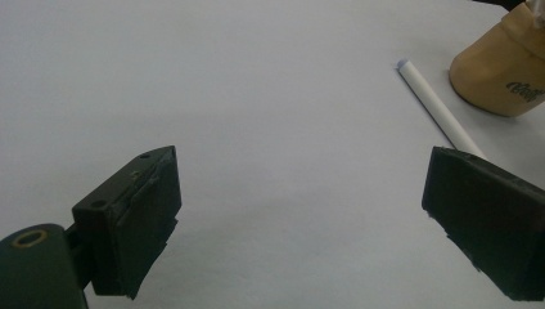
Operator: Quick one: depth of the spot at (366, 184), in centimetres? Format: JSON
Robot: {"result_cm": 17.4}
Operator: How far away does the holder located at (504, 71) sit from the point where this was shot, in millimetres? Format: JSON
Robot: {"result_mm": 240}
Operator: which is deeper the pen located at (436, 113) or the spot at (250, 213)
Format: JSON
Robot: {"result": "pen located at (436, 113)"}
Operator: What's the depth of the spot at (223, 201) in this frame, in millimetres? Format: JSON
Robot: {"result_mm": 140}
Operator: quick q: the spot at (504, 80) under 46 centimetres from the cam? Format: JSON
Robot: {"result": true}
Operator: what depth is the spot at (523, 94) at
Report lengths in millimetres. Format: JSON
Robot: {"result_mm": 247}
